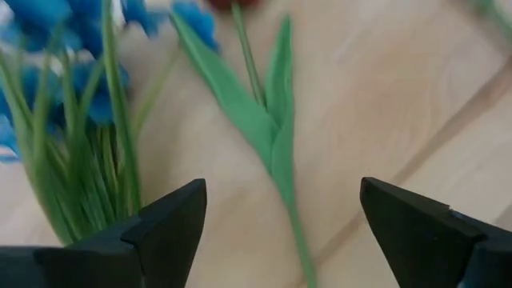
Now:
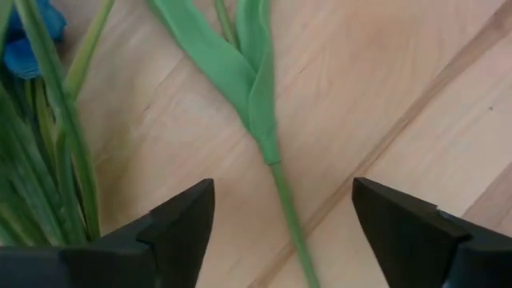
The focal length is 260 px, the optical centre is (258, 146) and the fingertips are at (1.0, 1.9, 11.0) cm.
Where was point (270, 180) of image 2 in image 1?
[286, 219]
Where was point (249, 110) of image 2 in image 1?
[272, 160]
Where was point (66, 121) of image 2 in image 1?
[128, 158]
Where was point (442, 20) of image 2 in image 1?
[436, 90]
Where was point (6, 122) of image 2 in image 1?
[84, 160]
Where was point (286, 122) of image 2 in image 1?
[302, 171]
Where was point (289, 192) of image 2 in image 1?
[303, 229]
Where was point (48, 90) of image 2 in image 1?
[117, 135]
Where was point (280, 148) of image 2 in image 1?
[297, 192]
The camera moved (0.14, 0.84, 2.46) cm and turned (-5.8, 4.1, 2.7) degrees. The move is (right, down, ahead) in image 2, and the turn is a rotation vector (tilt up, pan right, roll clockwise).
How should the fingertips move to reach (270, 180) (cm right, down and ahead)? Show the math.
Same point in image 1: (286, 219)
Lens distortion: small
With the camera's turn undone = (286, 219) rotated by (5.8, -4.1, -2.7) degrees = (270, 190)
Shift in y = 190 − 180 = 10 px
Pixels from centre = 190 − 146 = 44 px
Depth = (focal length × move down − pixels from centre × move ahead) / shift = (260 × 0.84 − 44 × 2.46) / 10 = (218.4 − 108.24) / 10 = 110.16 / 10 = 11.0 cm
Right of the camera = (x − centre x) × depth / focal length = (270 − 258) × 11.0 / 260 = 0.5 cm
Down from the camera = (y − centre y) × depth / focal length = (180 − 146) × 11.0 / 260 = 1.4 cm
From the fingertips = (right, down, depth) − fingertips = (0.5, 1.4, 11.0) − (1.0, 1.9, 11.0) = (-0.5, -0.5, 0.0) cm
Is that point where the fingertips would close? yes
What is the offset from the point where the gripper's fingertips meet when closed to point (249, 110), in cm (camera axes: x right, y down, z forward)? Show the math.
Same point in image 1: (272, 160)
Lens distortion: small
With the camera's turn undone = (272, 160) rotated by (5.8, -4.1, -2.7) degrees = (253, 133)
Shift in y = 133 − 110 = 23 px
Pixels from centre = 133 − 146 = -13 px
Depth = (focal length × move down − pixels from centre × move ahead) / shift = (260 × 0.84 − (-13) × 2.46) / 23 = (218.4 − (-31.98)) / 23 = 250.38 / 23 = 10.9 cm
Right of the camera = (x − centre x) × depth / focal length = (249 − 258) × 10.9 / 260 = -0.4 cm
Down from the camera = (y − centre y) × depth / focal length = (110 − 146) × 10.9 / 260 = -1.5 cm
From the fingertips = (right, down, depth) − fingertips = (-0.4, -1.5, 10.9) − (1.0, 1.9, 11.0) = (-1.4, -3.4, -0.1) cm
Is that point where the fingertips would close? no
